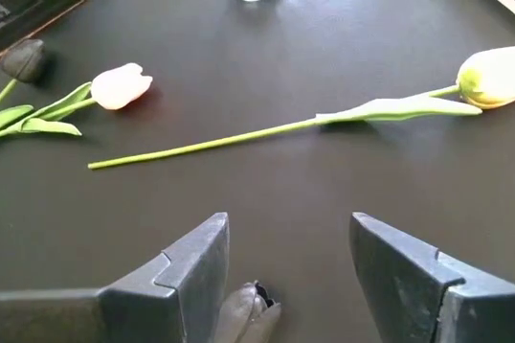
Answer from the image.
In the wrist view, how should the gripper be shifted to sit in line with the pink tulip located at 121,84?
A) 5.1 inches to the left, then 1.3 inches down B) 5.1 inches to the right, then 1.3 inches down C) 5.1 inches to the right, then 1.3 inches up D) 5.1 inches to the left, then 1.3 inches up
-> D
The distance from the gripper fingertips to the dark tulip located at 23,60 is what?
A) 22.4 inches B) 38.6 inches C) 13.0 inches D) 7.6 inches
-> C
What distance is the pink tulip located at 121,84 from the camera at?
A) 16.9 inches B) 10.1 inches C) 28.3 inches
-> B
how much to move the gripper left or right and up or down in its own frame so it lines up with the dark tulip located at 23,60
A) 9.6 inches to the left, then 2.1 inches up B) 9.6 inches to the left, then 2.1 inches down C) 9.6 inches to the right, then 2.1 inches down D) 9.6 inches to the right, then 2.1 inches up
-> A
